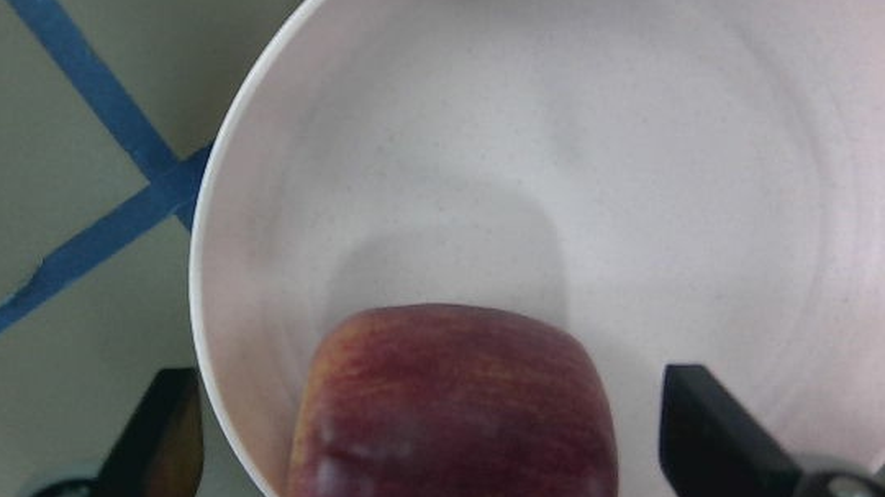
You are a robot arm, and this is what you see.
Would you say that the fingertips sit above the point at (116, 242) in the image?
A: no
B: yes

A

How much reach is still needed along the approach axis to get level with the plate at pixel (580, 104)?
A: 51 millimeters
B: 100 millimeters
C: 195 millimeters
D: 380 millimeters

A

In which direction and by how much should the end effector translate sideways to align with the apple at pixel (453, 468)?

Right 4 millimeters.

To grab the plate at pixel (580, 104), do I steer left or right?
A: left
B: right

B

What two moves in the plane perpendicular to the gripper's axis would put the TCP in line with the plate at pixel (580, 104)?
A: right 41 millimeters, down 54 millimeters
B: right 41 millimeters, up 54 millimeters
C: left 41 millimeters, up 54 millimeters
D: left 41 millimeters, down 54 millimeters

B

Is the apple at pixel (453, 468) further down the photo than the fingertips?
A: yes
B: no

A

